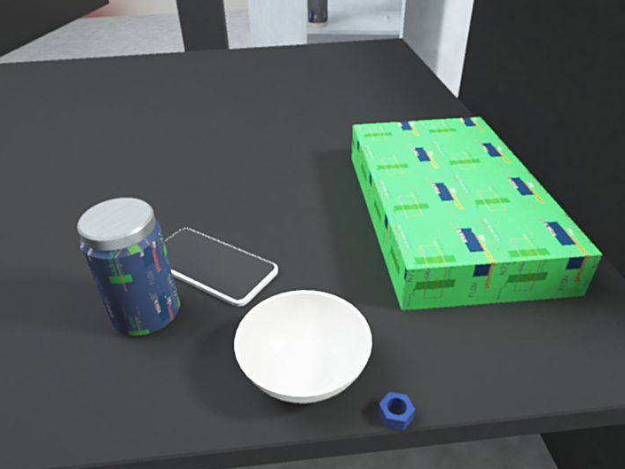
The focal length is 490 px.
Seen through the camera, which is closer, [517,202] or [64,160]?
[517,202]

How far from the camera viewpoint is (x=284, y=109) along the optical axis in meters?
0.952

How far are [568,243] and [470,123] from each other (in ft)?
0.961

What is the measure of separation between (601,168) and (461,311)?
513mm

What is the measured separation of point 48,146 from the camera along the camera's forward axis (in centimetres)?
84.8

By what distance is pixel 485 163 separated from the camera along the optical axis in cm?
64.8

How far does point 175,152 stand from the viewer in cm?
81.9

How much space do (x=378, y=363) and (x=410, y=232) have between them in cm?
14.7

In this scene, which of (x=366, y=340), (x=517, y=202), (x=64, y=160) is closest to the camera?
(x=366, y=340)

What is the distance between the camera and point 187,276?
0.558 metres

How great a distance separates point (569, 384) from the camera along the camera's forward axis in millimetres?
444

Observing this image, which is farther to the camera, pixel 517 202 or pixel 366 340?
pixel 517 202

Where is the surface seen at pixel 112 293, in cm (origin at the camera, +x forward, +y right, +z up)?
(45.8, -18.8, -5.6)

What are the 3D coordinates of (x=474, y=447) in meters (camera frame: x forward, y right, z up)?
(1.110, 0.363, -0.477)

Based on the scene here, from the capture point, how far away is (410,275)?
49.1 cm

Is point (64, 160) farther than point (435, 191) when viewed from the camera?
Yes

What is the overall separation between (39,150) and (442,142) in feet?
2.181

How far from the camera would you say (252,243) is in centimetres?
61.8

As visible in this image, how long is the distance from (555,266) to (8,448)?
1.728 ft

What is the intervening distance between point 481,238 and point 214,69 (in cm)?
84.1

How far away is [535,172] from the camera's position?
3.475 feet

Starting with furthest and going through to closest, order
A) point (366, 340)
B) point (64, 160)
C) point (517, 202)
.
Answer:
1. point (64, 160)
2. point (517, 202)
3. point (366, 340)

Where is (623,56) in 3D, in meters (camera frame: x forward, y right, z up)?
(0.782, 0.483, 0.277)
